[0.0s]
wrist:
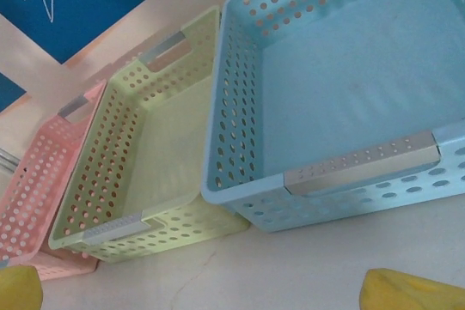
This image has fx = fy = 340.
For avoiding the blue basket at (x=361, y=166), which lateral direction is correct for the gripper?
left
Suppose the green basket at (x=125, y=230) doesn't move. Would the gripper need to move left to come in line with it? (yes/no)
yes
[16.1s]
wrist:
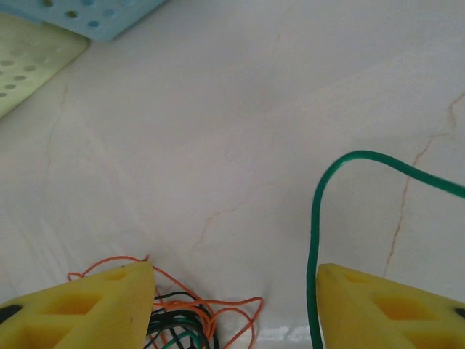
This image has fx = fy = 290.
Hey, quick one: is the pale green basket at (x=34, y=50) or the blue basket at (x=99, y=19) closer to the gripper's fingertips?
the blue basket
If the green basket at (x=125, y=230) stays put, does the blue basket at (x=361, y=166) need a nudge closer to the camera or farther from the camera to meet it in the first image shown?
farther
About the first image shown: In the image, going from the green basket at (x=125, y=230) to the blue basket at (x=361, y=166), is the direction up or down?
up
